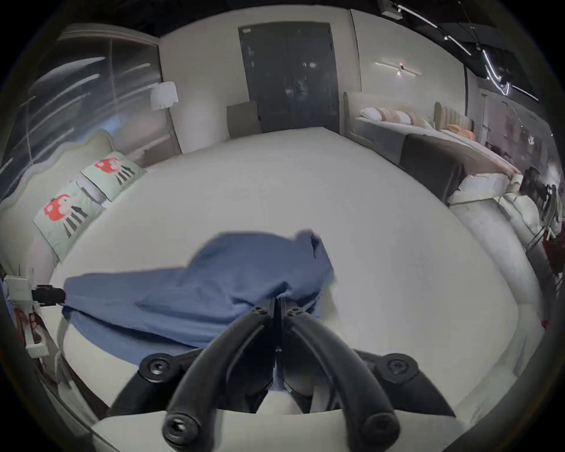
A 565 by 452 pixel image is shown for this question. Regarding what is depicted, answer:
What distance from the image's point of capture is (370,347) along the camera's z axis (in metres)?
0.128

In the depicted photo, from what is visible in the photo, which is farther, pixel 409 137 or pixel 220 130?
pixel 220 130

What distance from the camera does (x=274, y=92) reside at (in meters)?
2.069

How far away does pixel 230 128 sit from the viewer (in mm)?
1651

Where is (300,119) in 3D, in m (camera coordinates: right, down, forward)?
(0.294, -1.782, 2.395)

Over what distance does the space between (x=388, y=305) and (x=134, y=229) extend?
0.592 m

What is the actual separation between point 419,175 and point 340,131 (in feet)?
6.289

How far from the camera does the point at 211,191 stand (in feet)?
1.474

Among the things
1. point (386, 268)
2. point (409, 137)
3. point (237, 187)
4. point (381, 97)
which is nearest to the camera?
point (386, 268)

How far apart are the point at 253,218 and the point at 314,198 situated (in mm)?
136

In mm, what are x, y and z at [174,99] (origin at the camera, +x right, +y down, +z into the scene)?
(-1382, -1636, 1433)

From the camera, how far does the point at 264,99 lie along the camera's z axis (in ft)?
6.958

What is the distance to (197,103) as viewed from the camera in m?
1.955

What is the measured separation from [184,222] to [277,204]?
218 mm

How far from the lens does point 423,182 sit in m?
1.094

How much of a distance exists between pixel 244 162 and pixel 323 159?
0.999ft

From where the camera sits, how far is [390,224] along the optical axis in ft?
0.862

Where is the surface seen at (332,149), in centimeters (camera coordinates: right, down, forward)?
(21.2, -33.2, 64.6)

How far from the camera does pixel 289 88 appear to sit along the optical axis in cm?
204.4

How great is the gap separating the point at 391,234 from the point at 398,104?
3.345 meters

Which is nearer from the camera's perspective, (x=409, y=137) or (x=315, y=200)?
(x=315, y=200)

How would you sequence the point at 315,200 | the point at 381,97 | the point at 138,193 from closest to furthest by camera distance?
the point at 315,200
the point at 138,193
the point at 381,97

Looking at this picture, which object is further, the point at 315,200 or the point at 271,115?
the point at 271,115
